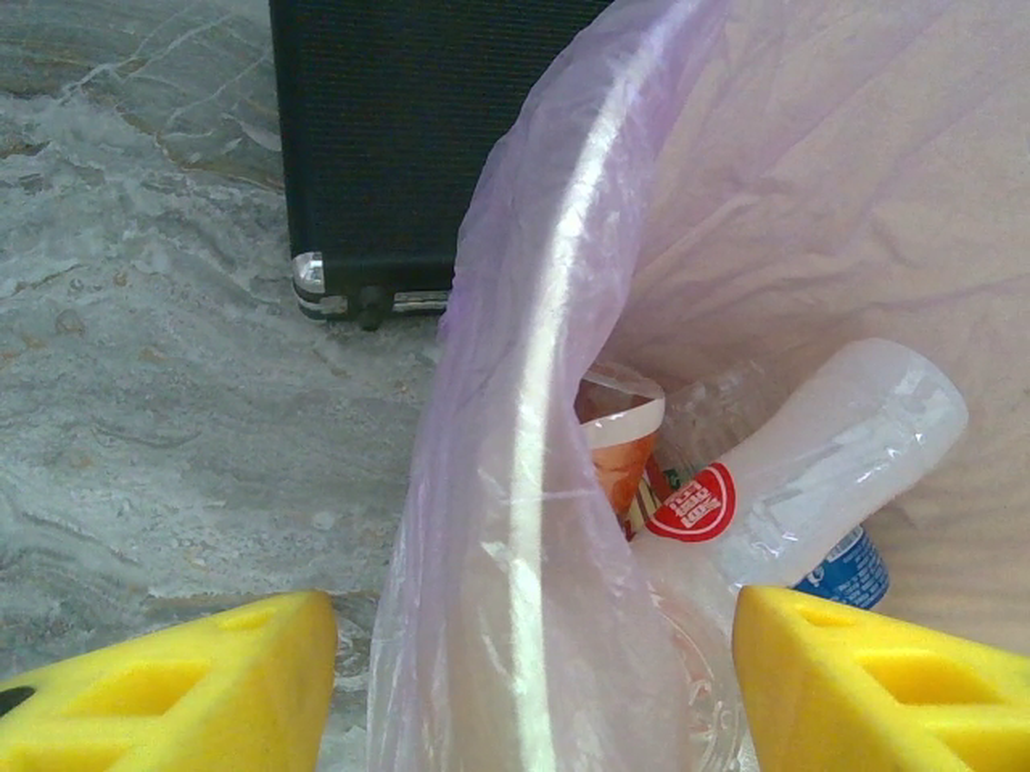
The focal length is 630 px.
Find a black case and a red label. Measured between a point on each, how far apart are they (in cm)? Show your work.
Black case: at (398, 89), depth ≈ 34.7 cm
Red label: at (699, 510), depth ≈ 22.5 cm
Gap in the image plane ≈ 24.7 cm
Depth gap = 34.7 - 22.5 = 12.2 cm
Straight-line distance = sqrt(gap in the image plane^2 + depth gap^2) = sqrt(24.7^2 + 12.2^2) = 27.5 cm
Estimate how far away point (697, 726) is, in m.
0.20
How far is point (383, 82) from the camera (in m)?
0.35
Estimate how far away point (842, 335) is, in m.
0.25
